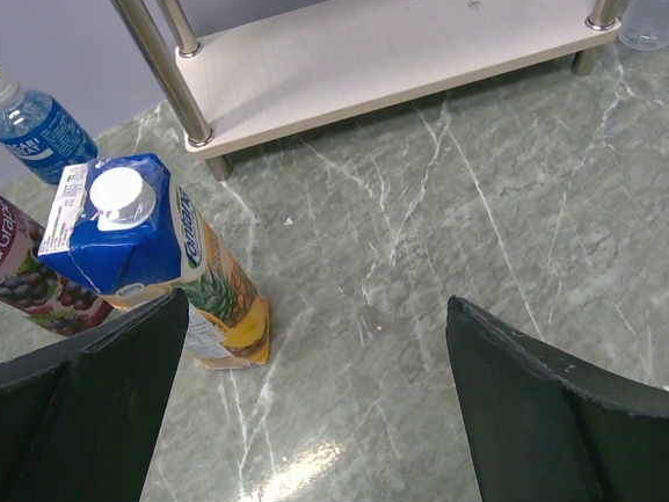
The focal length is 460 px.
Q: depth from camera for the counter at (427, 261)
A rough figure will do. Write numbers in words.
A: Forty-six centimetres
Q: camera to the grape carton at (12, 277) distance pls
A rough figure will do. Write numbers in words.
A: Thirty-seven centimetres
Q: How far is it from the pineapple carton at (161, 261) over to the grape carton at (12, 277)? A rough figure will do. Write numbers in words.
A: Nineteen centimetres
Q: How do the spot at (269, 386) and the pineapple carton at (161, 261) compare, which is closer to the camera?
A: The pineapple carton at (161, 261)
